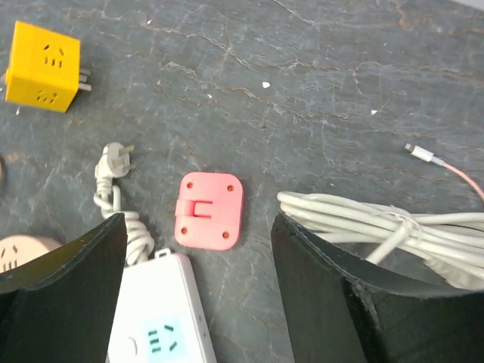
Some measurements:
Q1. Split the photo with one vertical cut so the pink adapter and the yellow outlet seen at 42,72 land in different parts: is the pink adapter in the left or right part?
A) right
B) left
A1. A

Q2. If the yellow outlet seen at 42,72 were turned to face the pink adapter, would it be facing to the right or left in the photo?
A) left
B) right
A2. B

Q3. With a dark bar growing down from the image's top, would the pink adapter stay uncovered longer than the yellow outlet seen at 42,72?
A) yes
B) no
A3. A

